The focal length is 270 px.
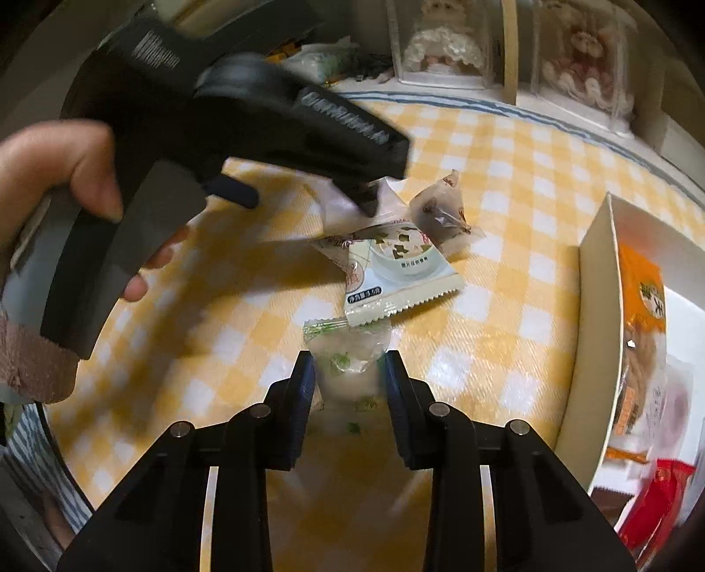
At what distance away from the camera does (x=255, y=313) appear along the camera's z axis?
0.510 ft

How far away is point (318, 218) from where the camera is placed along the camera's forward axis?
18.2cm

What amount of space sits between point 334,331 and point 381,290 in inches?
1.10

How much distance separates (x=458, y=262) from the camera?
14.5 cm

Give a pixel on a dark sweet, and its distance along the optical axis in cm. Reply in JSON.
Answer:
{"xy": [440, 211], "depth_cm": 13.8}

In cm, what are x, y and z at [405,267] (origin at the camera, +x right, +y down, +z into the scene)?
(2.6, -1.0, 12.2)

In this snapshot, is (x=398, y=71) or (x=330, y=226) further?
(x=398, y=71)

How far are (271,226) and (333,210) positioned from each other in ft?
0.156

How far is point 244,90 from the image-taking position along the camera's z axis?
0.061 meters

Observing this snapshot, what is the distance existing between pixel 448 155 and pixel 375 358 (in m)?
0.172

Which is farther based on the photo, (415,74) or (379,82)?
(379,82)

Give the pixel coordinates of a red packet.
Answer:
(656, 497)

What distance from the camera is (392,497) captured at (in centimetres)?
9.4

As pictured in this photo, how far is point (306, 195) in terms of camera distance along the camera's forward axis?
0.198 meters

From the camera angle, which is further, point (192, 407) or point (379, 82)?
point (379, 82)

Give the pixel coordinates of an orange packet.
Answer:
[643,299]

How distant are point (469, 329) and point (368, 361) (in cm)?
5.4

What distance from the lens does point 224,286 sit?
0.171 metres

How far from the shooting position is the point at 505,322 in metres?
0.122

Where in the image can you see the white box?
[591,308]

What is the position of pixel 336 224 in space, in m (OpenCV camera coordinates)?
(-0.007, -0.041, 0.171)
